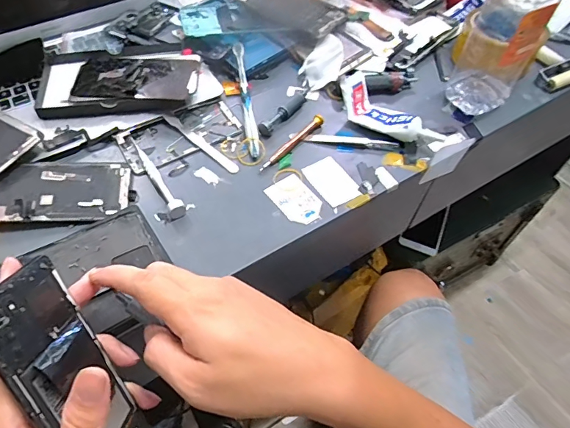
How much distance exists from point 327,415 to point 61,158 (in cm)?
39.1

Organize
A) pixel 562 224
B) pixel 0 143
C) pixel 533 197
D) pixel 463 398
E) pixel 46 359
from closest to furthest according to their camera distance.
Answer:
1. pixel 46 359
2. pixel 0 143
3. pixel 463 398
4. pixel 533 197
5. pixel 562 224

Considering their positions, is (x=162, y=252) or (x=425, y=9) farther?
(x=425, y=9)

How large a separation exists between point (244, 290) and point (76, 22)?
0.50 metres

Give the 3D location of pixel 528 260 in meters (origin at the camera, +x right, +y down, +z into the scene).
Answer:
(0.675, 0.132, 1.263)

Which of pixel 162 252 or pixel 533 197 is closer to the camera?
pixel 162 252

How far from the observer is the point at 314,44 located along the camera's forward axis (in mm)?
556

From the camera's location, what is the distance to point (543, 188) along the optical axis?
1.00 metres

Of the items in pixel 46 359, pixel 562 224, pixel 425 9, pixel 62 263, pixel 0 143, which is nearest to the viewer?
pixel 46 359

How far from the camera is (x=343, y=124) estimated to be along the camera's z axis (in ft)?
1.64

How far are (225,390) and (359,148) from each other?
0.32m

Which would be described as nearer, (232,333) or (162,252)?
(232,333)

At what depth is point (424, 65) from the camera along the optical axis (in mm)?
571

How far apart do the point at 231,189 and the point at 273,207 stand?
50mm

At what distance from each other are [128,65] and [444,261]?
0.80 m

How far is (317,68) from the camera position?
1.782 feet

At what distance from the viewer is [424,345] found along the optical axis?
55.8cm

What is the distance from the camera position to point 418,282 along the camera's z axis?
628 millimetres

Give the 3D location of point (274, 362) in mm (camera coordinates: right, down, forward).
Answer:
(-7, 89, 252)

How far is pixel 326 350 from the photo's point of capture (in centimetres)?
27.6

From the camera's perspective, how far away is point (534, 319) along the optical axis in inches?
45.52

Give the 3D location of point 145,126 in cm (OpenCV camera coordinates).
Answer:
(-16.7, -10.3, 48.4)

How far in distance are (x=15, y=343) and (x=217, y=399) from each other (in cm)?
11.9
